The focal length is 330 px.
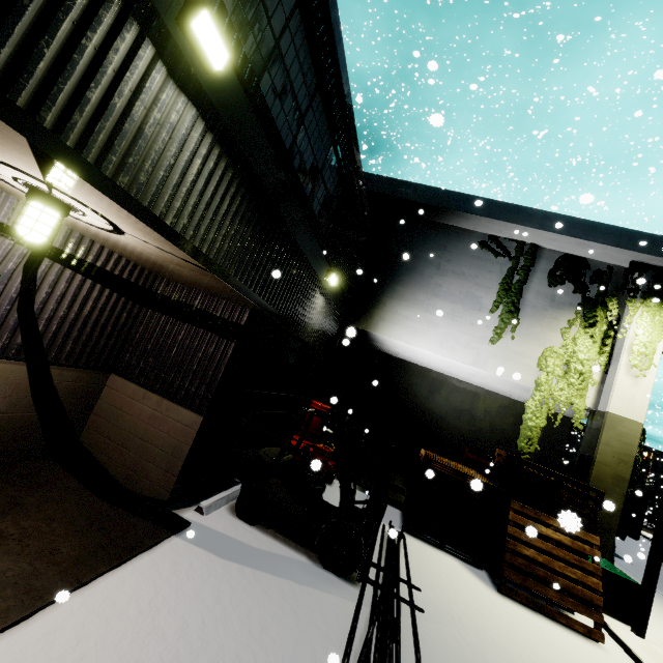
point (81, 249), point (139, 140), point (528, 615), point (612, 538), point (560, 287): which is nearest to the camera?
point (139, 140)

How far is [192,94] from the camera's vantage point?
10.5ft

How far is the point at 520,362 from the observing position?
11.2m

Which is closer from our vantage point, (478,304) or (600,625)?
(600,625)

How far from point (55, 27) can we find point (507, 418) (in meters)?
16.6

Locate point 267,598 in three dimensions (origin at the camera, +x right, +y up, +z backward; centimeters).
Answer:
(-81, -339, -421)

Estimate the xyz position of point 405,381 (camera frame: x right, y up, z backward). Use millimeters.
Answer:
(3507, -2379, -15695)

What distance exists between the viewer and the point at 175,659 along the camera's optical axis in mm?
3008

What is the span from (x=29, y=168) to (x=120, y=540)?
4.17 metres

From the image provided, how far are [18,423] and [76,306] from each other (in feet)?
5.92

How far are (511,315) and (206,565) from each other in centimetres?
1125

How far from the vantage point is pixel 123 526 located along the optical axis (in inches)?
173

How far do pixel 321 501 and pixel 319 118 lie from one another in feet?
22.9

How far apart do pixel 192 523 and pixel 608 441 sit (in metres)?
11.4

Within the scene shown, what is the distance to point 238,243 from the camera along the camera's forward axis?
15.4ft

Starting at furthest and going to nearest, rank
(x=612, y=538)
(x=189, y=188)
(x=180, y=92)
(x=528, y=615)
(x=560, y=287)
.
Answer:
(x=560, y=287), (x=612, y=538), (x=528, y=615), (x=189, y=188), (x=180, y=92)

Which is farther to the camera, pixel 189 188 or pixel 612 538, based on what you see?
pixel 612 538

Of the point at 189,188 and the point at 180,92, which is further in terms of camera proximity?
the point at 189,188

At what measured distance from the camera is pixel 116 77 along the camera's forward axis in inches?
101

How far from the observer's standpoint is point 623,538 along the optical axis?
57.5ft

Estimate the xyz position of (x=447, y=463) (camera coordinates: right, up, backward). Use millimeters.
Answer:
(3111, -3558, -8930)

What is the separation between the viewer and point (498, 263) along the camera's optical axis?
1209cm

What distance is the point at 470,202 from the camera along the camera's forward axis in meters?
11.8
